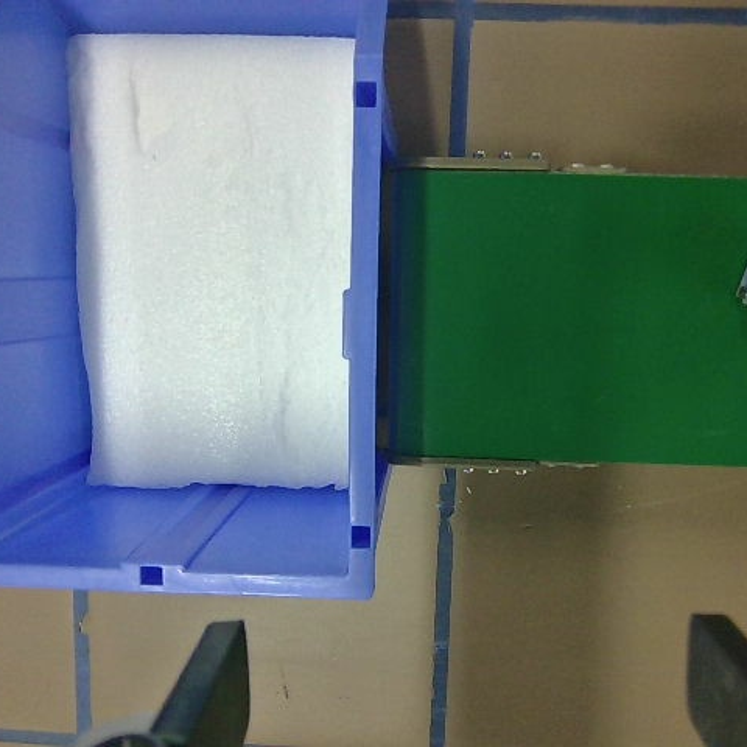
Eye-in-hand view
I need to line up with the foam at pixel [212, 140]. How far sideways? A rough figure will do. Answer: That's 12 centimetres to the left.
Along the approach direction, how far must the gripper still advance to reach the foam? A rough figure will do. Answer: Approximately 26 centimetres.
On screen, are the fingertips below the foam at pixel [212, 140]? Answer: Yes.
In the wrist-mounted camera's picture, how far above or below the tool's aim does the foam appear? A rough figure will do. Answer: Approximately 16 centimetres up.
